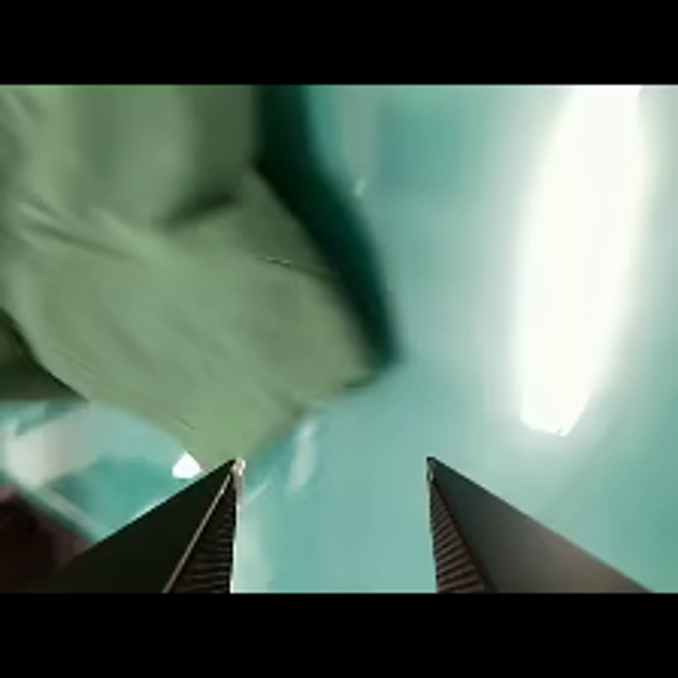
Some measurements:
Q: Would you say pixel x=164, y=543 is behind pixel x=195, y=488, depth-wise, from the camera's view? True or false?
A: False.
Q: Distance from pixel x=22, y=410 to pixel x=107, y=570?
A: ~58.6 cm
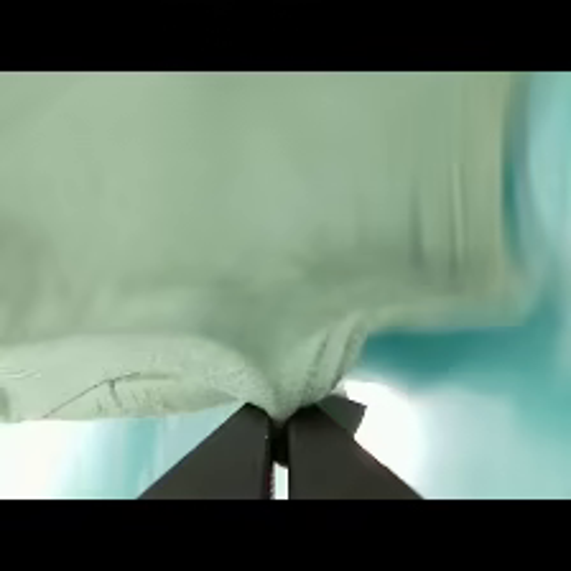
Q: Distance from pixel x=294, y=460 to pixel x=340, y=480?
A: ~1.6 cm
